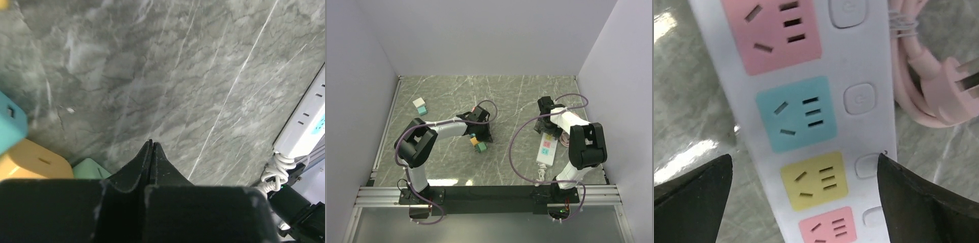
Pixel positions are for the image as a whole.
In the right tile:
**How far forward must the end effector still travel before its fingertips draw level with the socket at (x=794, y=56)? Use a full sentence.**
Looking down the gripper's axis, the fingertips are behind the socket at (x=794, y=56) by 0.015 m.

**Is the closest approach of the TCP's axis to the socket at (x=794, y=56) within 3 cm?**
no

